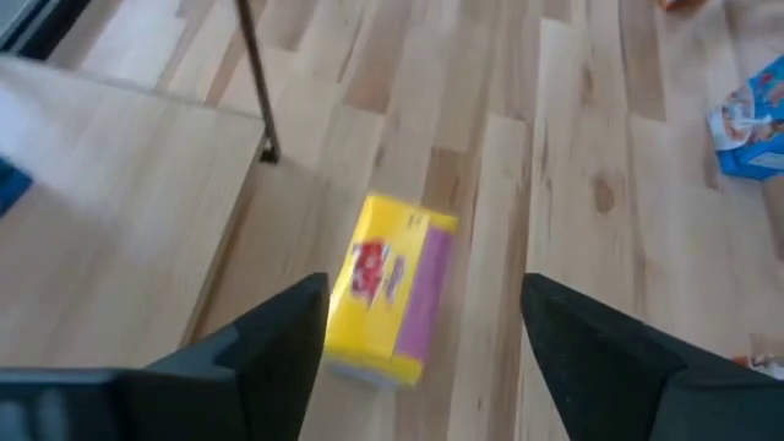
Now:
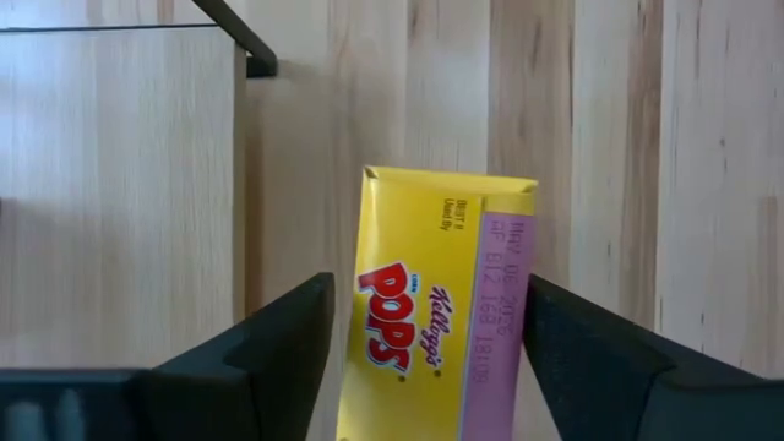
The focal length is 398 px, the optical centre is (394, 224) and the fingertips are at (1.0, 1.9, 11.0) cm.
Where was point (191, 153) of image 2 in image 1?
[206, 189]
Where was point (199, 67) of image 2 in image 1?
[232, 139]
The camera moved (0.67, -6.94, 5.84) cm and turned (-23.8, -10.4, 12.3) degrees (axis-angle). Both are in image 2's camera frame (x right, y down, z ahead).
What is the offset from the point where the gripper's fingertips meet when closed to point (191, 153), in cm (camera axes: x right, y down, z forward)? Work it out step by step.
In image 1: (206, 189)
Lens distortion: small
Corrected for the turn = (206, 189) rotated by (23.8, 10.4, -12.3) degrees = (252, 53)
Disparity in y = 53 - 153 = -100 px
Pixels from centre = 53 - 224 = -171 px
Depth = (focal length * move down - pixels from centre * move ahead) / disparity = (398 * (-6.94) - (-171) * 5.84) / (-100) = (-2762.12 - (-998.64)) / (-100) = -1763.48 / (-100) = 17.6 cm
Right of the camera = (x - centre x) * depth / focal length = (191 - 394) * 17.6 / 398 = -9.0 cm
Down from the camera = (y - centre y) * depth / focal length = (153 - 224) * 17.6 / 398 = -3.1 cm
From the fingertips = (right, down, depth) - fingertips = (-9.0, -3.1, 17.6) - (1.0, 1.9, 11.0) = (-10.0, -5.0, 6.6) cm
Between the fingers? no
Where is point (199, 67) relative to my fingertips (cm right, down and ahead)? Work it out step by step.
In image 1: (232, 139)
Lens distortion: small
Corrected for the turn = (232, 139) rotated by (23.8, 10.4, -12.3) degrees = (257, -13)
Disparity in y = -13 - 67 = -80 px
Pixels from centre = -13 - 224 = -237 px
Depth = (focal length * move down - pixels from centre * move ahead) / disparity = (398 * (-6.94) - (-237) * 5.84) / (-80) = (-2762.12 - (-1384.08)) / (-80) = -1378.04 / (-80) = 17.2 cm
Right of the camera = (x - centre x) * depth / focal length = (199 - 394) * 17.2 / 398 = -8.4 cm
Down from the camera = (y - centre y) * depth / focal length = (67 - 224) * 17.2 / 398 = -6.8 cm
From the fingertips = (right, down, depth) - fingertips = (-8.4, -6.8, 17.2) - (1.0, 1.9, 11.0) = (-9.4, -8.7, 6.2) cm
Between the fingers? no
